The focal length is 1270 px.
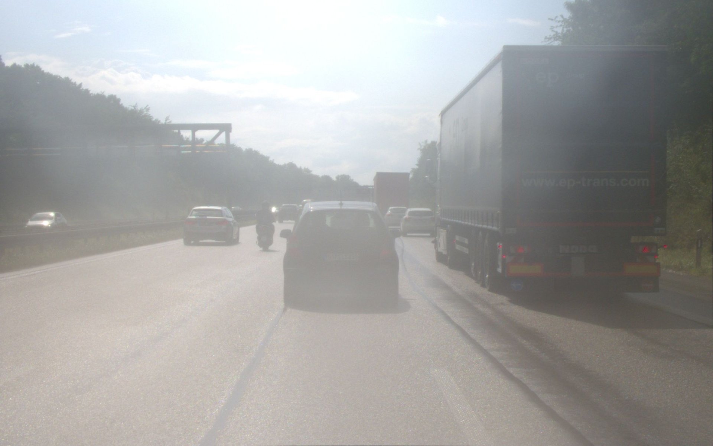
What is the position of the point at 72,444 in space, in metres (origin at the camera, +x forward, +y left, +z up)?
(7.49, 1.65, -1.32)

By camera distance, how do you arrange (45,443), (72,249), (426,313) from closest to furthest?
(45,443)
(426,313)
(72,249)

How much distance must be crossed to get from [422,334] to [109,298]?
691 cm

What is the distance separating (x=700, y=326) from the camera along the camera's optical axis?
16128 mm

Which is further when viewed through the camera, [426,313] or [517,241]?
[517,241]

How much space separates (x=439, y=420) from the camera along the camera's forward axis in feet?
29.4

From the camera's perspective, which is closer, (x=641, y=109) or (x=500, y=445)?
(x=500, y=445)

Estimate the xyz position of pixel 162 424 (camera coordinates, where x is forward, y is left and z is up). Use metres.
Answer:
(8.78, 1.33, -1.41)

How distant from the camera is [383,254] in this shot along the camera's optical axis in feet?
60.4

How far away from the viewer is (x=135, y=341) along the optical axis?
45.9 feet

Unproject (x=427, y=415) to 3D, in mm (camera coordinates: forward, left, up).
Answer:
(9048, -523, -1388)

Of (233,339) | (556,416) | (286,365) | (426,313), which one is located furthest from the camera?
(426,313)

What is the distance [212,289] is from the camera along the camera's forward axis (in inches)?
887

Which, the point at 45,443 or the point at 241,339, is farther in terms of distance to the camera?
the point at 241,339

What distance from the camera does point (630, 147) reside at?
19.2 m

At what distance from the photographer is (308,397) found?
32.9 ft

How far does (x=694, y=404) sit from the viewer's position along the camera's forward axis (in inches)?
383

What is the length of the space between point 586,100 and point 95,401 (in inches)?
448

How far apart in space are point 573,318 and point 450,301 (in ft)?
9.52

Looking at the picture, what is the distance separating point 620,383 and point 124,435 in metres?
4.72

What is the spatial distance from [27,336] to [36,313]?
2518mm

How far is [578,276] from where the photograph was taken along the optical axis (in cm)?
1938

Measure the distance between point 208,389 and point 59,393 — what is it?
120 centimetres
